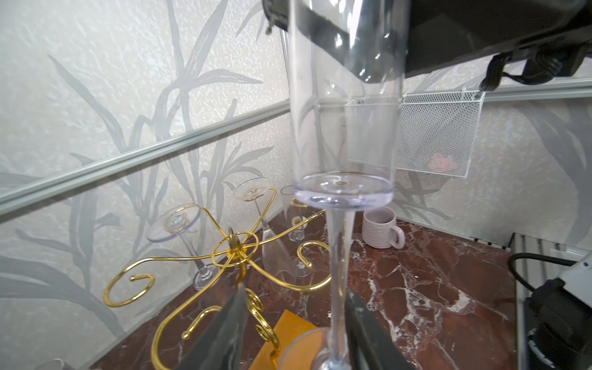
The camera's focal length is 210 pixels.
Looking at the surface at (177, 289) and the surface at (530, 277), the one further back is the surface at (177, 289).
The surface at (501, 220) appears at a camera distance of 598 millimetres.
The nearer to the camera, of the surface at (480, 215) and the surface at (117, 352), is the surface at (117, 352).
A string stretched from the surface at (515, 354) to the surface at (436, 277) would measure 169 millimetres.
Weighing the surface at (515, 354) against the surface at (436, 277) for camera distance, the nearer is the surface at (515, 354).
